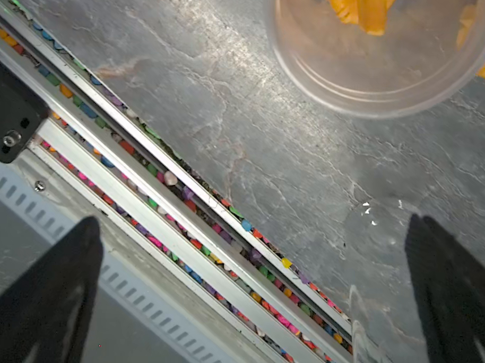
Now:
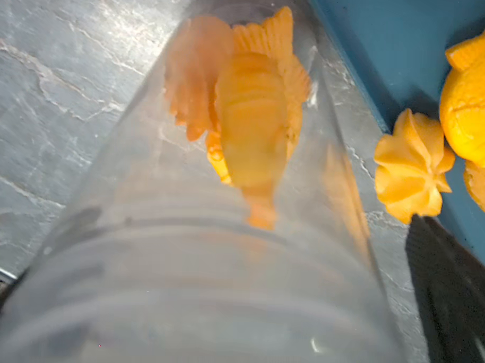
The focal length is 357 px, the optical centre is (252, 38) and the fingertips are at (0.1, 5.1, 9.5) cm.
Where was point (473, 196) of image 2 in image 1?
out of view
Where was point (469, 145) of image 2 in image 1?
out of view
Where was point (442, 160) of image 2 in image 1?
out of view
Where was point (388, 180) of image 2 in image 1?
[468, 34]
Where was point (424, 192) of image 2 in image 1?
out of view
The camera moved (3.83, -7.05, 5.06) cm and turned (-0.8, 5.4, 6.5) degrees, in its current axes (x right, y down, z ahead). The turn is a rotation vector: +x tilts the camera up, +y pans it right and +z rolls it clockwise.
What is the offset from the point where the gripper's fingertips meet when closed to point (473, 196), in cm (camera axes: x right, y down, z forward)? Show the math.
Same point in image 1: out of view, so can't triangulate
Depth by eye ≈ 15.8 cm
Right of the camera ≈ 9.8 cm
Down from the camera ≈ 6.6 cm
From the fingertips = (right, down, depth) - fingertips = (9.8, 6.6, 15.8) - (0.1, 5.1, 9.5) = (9.7, 1.5, 6.3) cm
If I closed now, would that point be between the fingertips? no
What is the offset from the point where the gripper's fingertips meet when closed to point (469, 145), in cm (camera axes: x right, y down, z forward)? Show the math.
Same point in image 1: out of view, so can't triangulate
Depth by eye ≈ 14.5 cm
Right of the camera ≈ 8.8 cm
Down from the camera ≈ 4.1 cm
From the fingertips = (right, down, depth) - fingertips = (8.8, 4.1, 14.5) - (0.1, 5.1, 9.5) = (8.7, -1.0, 5.0) cm
If I closed now, would that point be between the fingertips? no
